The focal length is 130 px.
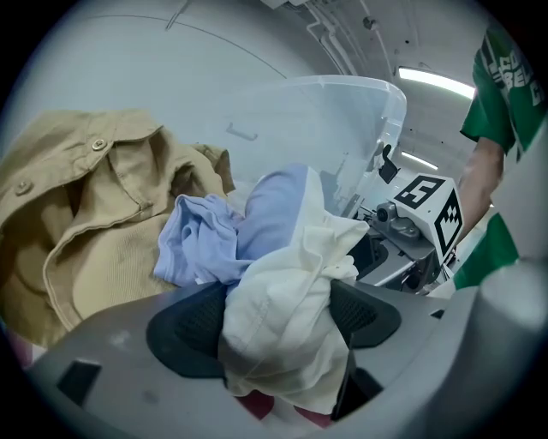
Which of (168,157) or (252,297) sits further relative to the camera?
(168,157)

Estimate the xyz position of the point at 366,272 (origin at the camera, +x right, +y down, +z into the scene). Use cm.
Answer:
(8.9, 5.3, 10.9)

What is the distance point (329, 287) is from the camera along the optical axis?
7.7cm

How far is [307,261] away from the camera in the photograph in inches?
3.10

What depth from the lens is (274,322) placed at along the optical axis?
0.209ft

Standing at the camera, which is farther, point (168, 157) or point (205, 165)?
point (205, 165)

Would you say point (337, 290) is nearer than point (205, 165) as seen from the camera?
Yes

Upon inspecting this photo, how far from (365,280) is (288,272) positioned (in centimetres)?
8.4

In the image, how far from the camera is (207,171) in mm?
152

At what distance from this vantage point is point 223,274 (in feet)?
0.26

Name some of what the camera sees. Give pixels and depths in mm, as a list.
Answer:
- cream cloth [287,282]: 72 mm

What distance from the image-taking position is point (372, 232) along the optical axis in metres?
0.16

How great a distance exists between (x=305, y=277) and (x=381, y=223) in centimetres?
15.0

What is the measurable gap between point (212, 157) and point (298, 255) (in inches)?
9.52

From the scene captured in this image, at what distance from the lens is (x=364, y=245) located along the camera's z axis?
15.9cm

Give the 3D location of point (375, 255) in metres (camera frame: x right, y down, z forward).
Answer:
(0.122, 0.046, 0.135)

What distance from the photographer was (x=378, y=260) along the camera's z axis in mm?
115

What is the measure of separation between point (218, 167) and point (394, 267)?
0.32 m
